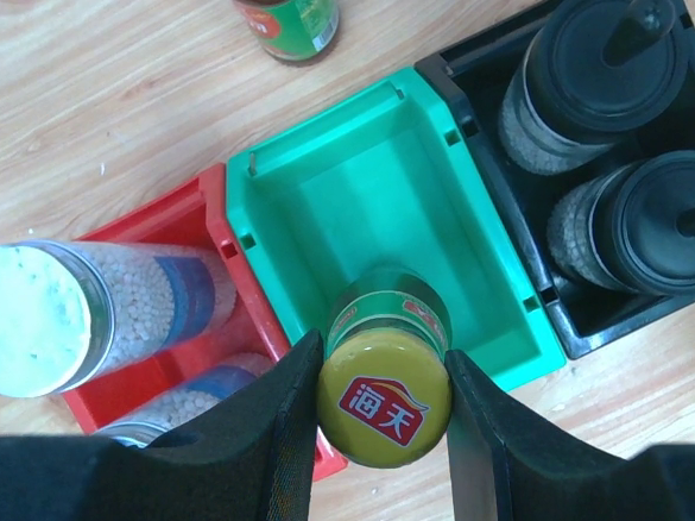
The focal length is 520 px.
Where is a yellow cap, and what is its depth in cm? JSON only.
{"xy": [383, 377], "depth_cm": 11.8}
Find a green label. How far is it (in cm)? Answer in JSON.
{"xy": [292, 26], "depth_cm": 26.7}
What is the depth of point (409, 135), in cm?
31.7
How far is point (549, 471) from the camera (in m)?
0.060
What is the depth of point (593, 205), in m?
0.238
